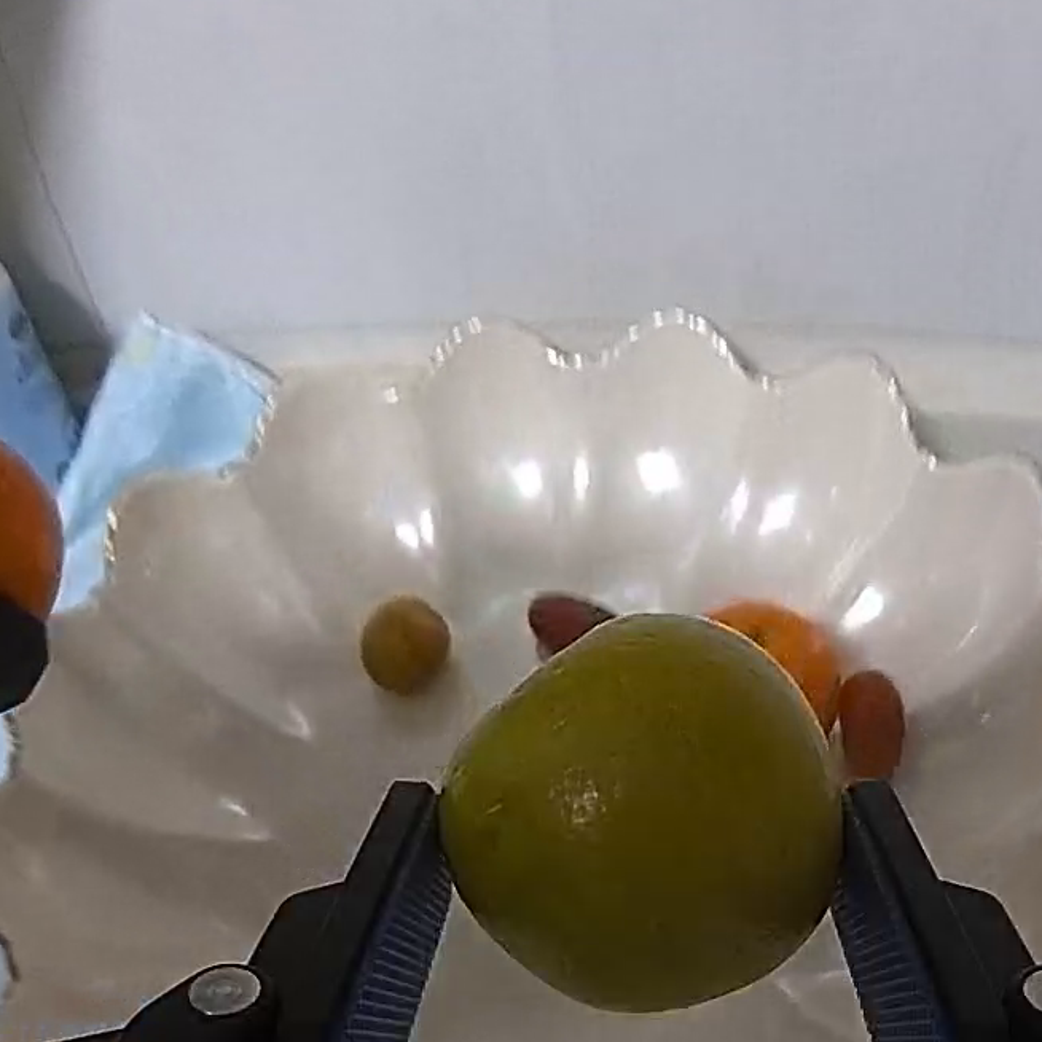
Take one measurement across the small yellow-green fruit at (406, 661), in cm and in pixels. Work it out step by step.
True size ≈ 3.0 cm
Edge pixels: (406, 595), (406, 697)
Size in pixels = 697 - 595 = 102 px
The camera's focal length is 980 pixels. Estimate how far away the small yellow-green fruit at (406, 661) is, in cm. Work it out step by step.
Distance = focal length * true size / size in pixels = 980 * 3.0 / 102 = 28.8 cm
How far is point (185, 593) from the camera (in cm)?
27.5
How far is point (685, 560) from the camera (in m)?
0.300
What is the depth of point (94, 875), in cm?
21.2
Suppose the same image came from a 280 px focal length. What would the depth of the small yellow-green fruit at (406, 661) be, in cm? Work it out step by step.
Distance = focal length * true size / size in pixels = 280 * 3.0 / 102 = 8.2 cm
